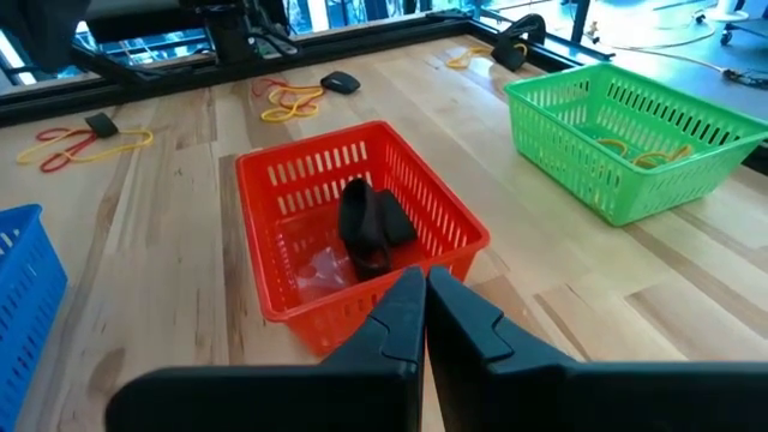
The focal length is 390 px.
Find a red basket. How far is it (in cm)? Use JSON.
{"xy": [294, 175], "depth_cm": 29.0}
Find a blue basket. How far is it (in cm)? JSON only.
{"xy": [33, 277], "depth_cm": 22.6}
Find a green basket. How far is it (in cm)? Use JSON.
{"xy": [580, 106], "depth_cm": 36.3}
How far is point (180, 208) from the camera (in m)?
0.329
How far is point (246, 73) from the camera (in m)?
0.562
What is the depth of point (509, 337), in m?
0.066
